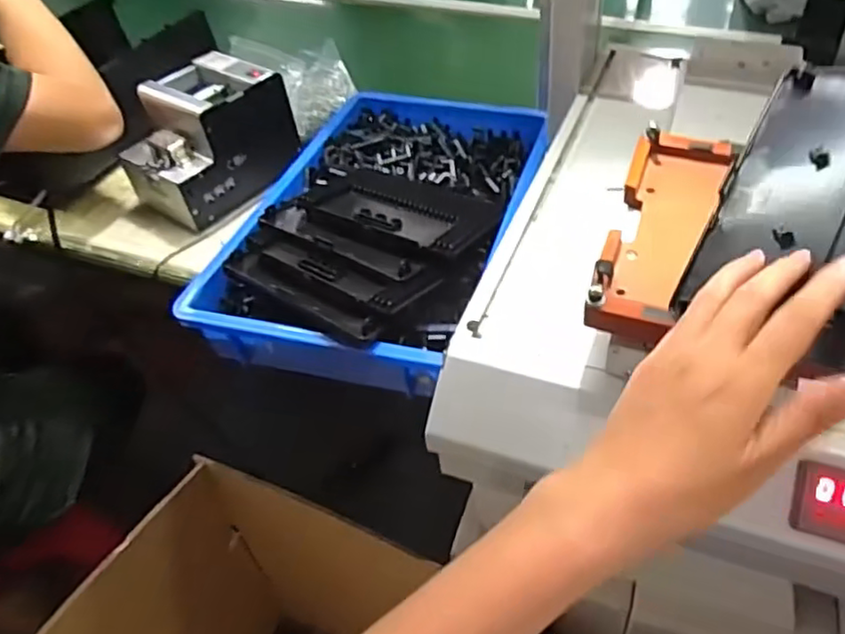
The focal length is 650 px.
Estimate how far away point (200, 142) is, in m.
0.781
